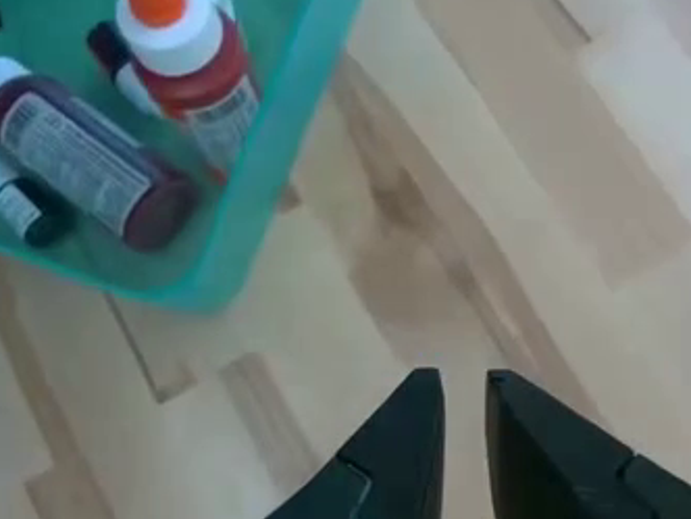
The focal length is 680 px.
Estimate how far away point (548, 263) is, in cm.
27.4
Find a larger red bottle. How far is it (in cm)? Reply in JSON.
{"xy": [180, 34], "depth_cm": 18.8}
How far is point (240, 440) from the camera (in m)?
0.258
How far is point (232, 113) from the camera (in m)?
0.218
